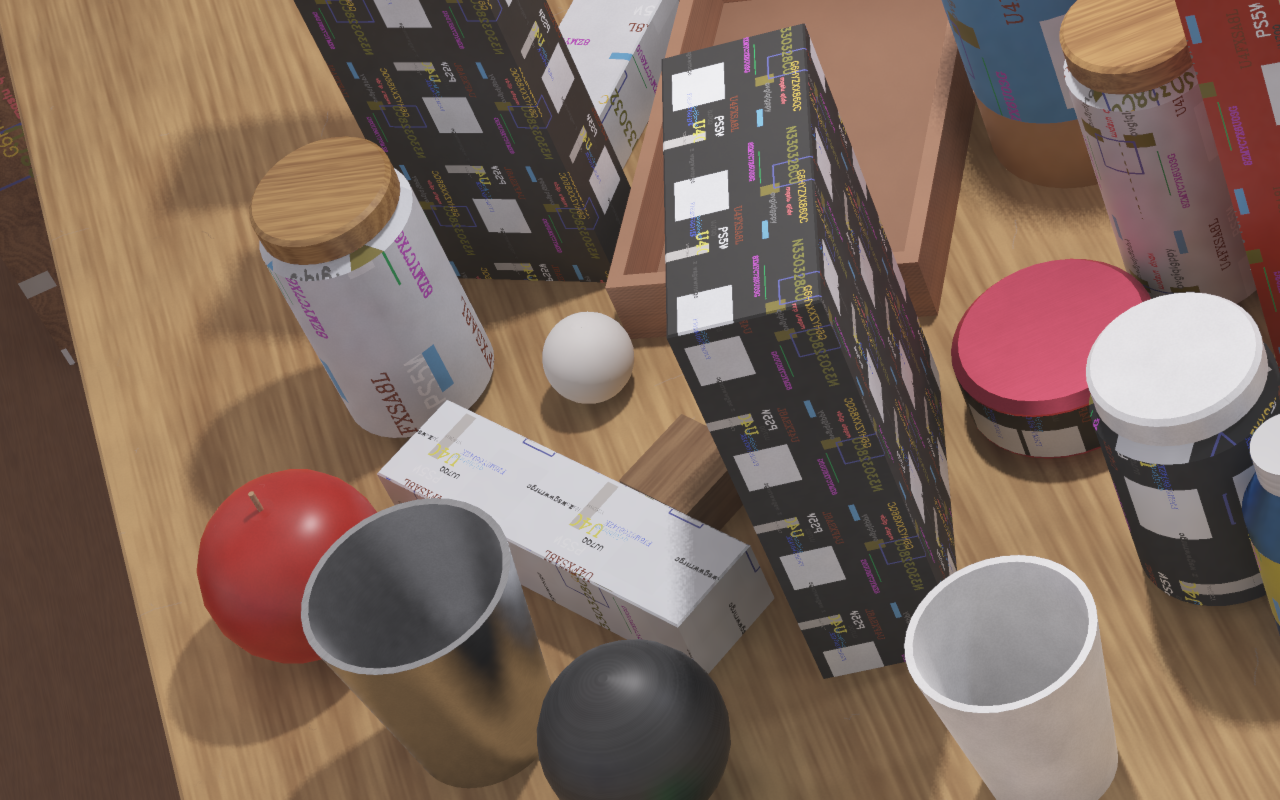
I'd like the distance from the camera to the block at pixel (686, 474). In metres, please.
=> around 1.47 metres
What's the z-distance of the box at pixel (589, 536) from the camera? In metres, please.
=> around 1.44 metres
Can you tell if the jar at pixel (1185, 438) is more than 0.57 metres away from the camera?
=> yes
